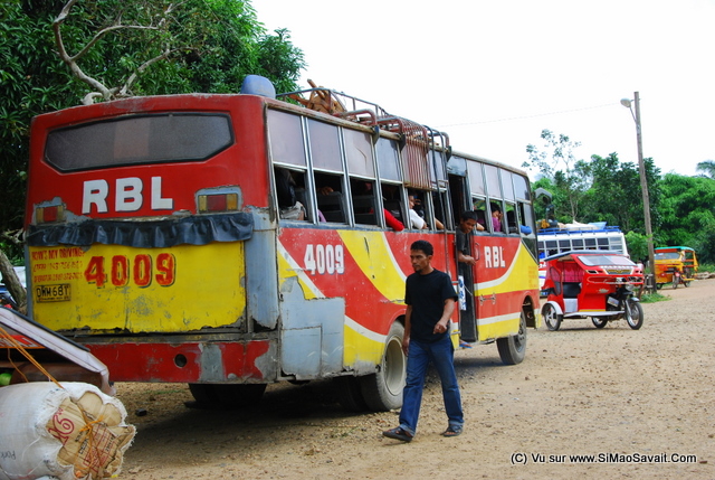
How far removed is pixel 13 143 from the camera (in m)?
11.9

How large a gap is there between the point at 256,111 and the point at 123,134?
3.96 feet

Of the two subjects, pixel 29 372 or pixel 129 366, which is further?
pixel 129 366

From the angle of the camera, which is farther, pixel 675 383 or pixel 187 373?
pixel 675 383

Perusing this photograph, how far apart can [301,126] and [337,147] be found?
676 millimetres

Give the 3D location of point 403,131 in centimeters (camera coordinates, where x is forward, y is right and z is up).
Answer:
(931, 53, 124)

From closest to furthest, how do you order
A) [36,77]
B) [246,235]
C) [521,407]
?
1. [246,235]
2. [521,407]
3. [36,77]

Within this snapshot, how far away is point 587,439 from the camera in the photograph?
22.5ft

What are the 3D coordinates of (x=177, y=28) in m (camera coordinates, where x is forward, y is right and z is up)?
(15.24, -3.38, 3.95)

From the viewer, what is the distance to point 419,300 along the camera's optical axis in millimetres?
7164

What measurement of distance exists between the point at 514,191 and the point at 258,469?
819 centimetres

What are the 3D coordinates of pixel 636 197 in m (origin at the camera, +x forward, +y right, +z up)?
(40.50, 13.87, 2.11)

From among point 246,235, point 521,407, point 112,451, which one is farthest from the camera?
point 521,407

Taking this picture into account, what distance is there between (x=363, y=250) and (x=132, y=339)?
95.3 inches

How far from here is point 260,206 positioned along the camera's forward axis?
21.4ft

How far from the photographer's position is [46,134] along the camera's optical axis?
24.2 feet

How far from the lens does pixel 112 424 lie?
5.44 m

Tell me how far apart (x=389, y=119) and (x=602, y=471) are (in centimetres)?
475

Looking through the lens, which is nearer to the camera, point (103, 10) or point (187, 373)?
point (187, 373)

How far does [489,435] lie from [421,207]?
3515mm

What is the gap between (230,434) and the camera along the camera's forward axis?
7.70 m

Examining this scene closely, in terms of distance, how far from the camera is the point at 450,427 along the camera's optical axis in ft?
23.7

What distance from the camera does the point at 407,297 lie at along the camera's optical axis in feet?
23.8
